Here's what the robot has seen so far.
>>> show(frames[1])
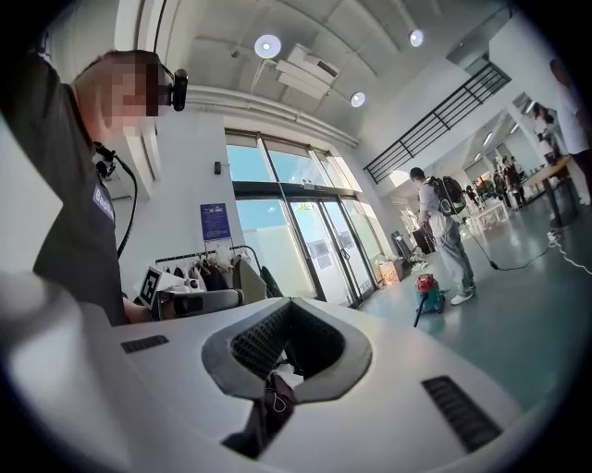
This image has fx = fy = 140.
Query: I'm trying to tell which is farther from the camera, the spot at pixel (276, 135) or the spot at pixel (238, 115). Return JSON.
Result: {"answer": "spot at pixel (276, 135)"}
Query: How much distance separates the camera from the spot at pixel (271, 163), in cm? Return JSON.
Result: {"answer_cm": 286}
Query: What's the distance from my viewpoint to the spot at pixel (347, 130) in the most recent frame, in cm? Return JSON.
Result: {"answer_cm": 503}
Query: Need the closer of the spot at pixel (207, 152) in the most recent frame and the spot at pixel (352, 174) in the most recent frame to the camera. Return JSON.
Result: {"answer": "spot at pixel (207, 152) in the most recent frame"}
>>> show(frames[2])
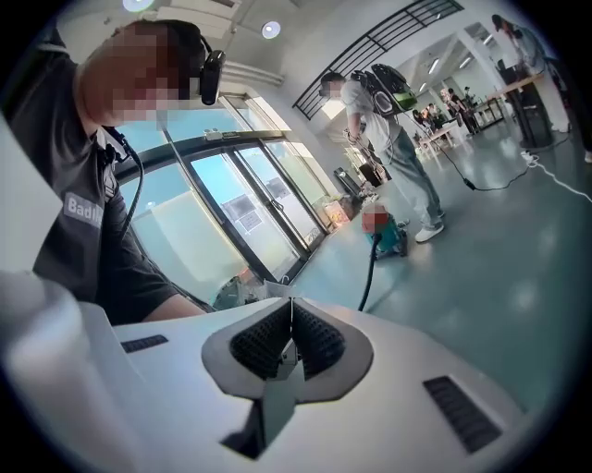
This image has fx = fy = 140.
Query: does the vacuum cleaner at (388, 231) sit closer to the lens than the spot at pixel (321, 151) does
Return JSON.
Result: {"answer": true}
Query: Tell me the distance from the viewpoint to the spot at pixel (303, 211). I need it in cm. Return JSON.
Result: {"answer_cm": 281}
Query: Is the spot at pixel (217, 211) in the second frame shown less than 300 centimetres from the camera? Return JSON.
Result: {"answer": true}
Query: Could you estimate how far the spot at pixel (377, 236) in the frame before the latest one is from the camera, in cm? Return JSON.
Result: {"answer_cm": 370}
